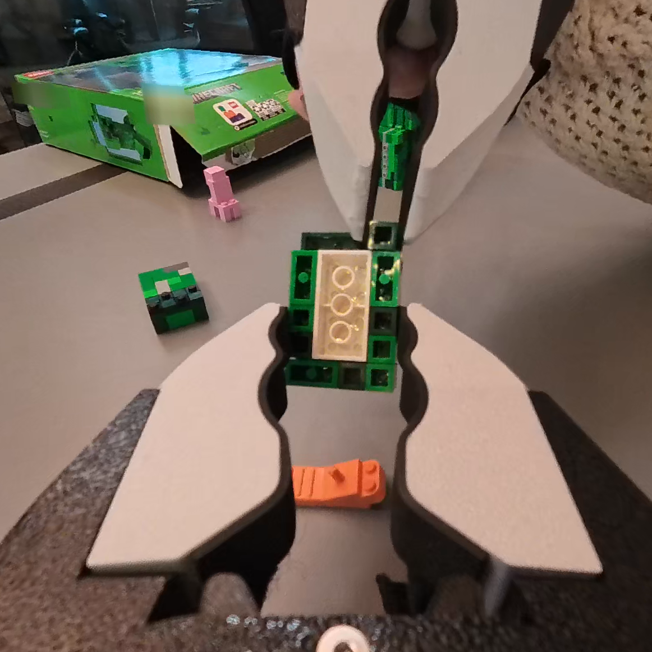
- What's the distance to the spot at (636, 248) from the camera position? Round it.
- Depth: 32 centimeters.
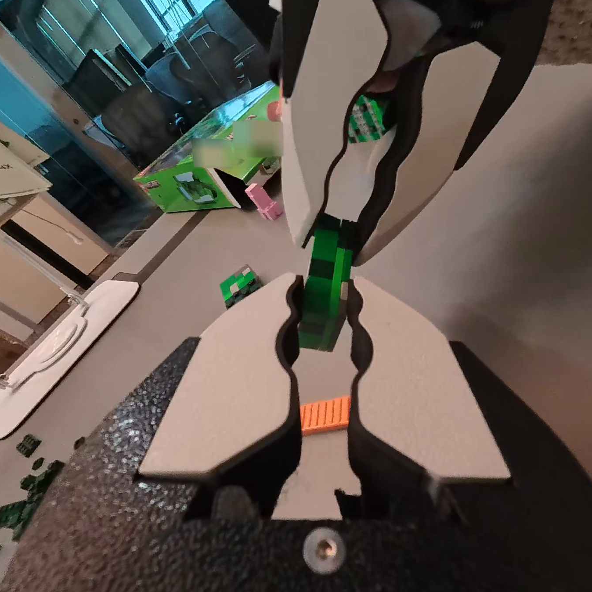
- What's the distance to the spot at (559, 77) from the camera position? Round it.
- Depth: 28 centimeters.
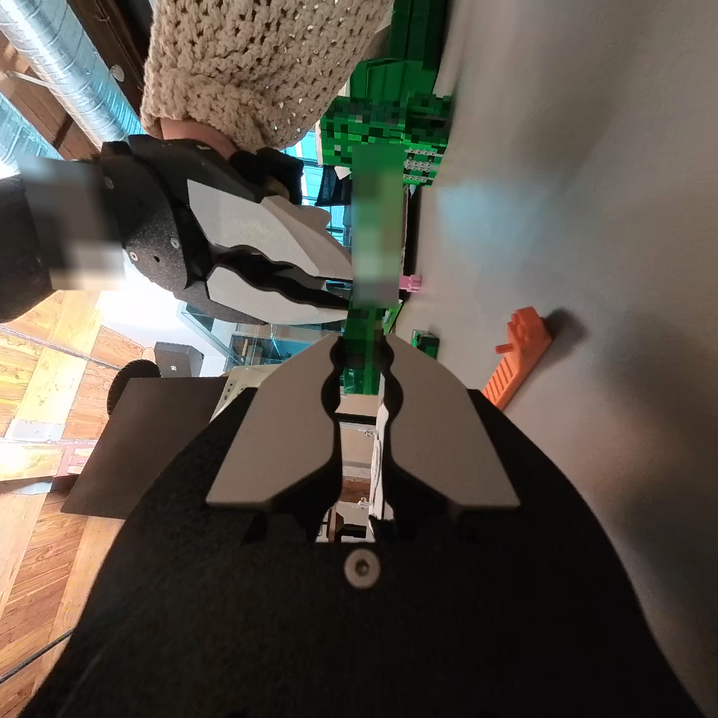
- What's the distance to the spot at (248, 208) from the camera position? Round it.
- Depth: 14 centimeters.
